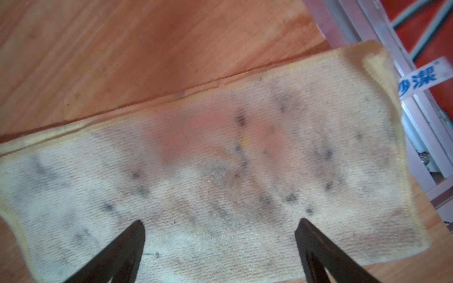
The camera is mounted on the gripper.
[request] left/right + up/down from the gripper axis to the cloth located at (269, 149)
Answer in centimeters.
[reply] right 3.4, up 2.9
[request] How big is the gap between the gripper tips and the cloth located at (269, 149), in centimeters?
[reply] 5.9
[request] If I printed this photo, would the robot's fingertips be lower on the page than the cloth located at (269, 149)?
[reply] yes
